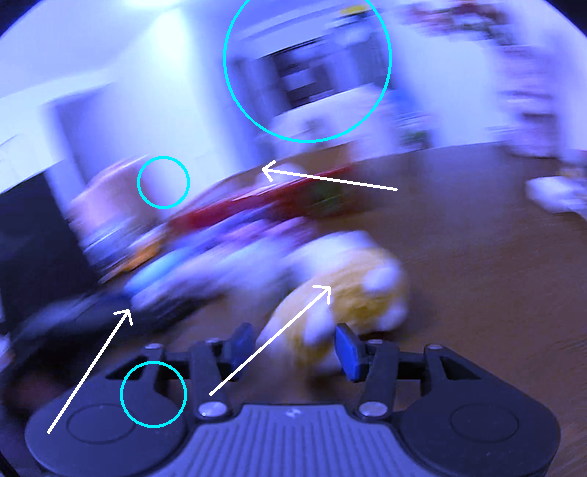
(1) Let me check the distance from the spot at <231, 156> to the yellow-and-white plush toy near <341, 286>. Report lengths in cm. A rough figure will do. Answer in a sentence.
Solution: That's roughly 300cm.
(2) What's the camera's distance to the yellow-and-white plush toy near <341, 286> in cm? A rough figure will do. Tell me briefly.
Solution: Roughly 15cm.
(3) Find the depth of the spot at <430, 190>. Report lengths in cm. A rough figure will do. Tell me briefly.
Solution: Around 36cm.
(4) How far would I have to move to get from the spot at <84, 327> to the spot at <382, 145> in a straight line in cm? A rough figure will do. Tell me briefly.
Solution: Around 110cm, point to point.
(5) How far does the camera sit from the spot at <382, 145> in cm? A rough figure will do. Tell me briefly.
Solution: 98cm, roughly.
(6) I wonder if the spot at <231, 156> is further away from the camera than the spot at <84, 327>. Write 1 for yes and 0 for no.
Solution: 1
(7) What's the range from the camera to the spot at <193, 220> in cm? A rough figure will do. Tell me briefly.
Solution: Depth: 44cm.
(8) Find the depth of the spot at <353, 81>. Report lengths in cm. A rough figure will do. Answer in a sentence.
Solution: It's 237cm away.
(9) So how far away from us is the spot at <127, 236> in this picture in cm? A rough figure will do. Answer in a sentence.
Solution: The depth is 65cm.
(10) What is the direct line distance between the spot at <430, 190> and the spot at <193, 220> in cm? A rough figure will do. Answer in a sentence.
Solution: I get 39cm.
